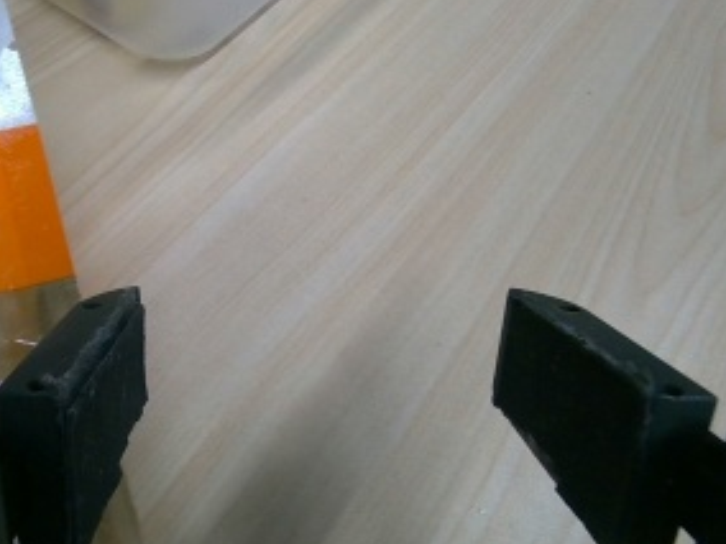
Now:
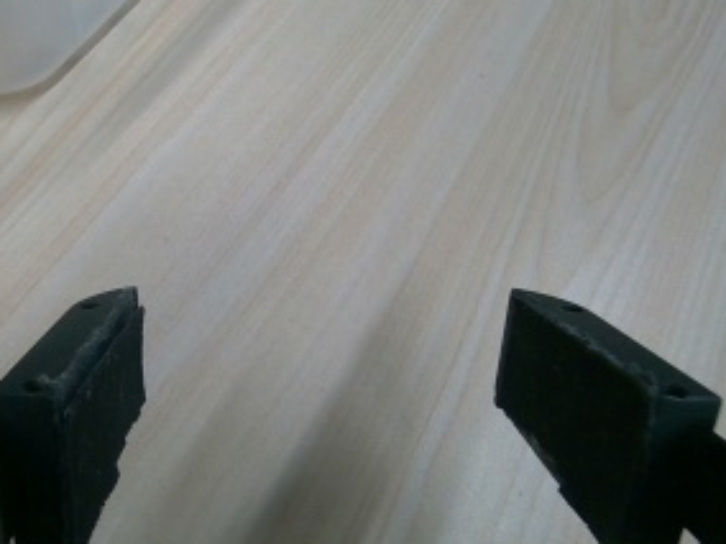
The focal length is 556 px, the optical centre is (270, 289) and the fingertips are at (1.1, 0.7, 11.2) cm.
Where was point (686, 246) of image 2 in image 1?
out of view
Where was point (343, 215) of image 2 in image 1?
[461, 201]
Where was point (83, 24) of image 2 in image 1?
[236, 8]
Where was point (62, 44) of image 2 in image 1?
[219, 25]
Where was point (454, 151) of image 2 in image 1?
[563, 155]
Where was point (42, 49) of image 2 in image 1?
[201, 26]
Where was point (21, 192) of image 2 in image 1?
[178, 147]
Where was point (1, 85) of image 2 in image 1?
[166, 52]
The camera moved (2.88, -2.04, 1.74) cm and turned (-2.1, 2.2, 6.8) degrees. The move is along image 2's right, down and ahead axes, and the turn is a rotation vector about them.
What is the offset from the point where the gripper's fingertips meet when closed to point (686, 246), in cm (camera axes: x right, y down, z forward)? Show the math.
Same point in image 1: out of view, so can't triangulate
Estimated depth ≈ 16.3 cm
Right of the camera = (x - centre x) · depth / focal length = (686 - 270) · 16.3 / 556 = 12.2 cm
Down from the camera = (y - centre y) · depth / focal length = (246 - 289) · 16.3 / 556 = -1.3 cm
Offset = (right, down, depth) - fingertips = (12.2, -1.3, 16.3) - (1.1, 0.7, 11.2) = (11.1, -2.0, 5.1) cm
Is that point where the fingertips would close? no
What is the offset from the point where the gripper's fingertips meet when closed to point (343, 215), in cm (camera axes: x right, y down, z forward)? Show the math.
Same point in image 1: (461, 201)
Lens distortion: small
With the camera's turn undone = (461, 201) rotated by (2.1, -2.2, -6.8) degrees = (426, 161)
Parallax in x = 426 - 343 = 83 px
Pixels from centre = 426 - 270 = 156 px
Depth = (focal length · move right - pixels from centre · move ahead) / parallax = (556 · 2.88 - 156 · 1.74) / 83 = (1601.28 - 271.44) / 83 = 1329.84 / 83 = 16.0 cm
Right of the camera = (x - centre x) · depth / focal length = (343 - 270) · 16.0 / 556 = 2.1 cm
Down from the camera = (y - centre y) · depth / focal length = (215 - 289) · 16.0 / 556 = -2.1 cm
Offset = (right, down, depth) - fingertips = (2.1, -2.1, 16.0) - (1.1, 0.7, 11.2) = (1.0, -2.8, 4.8) cm
Is that point where the fingertips would close? no
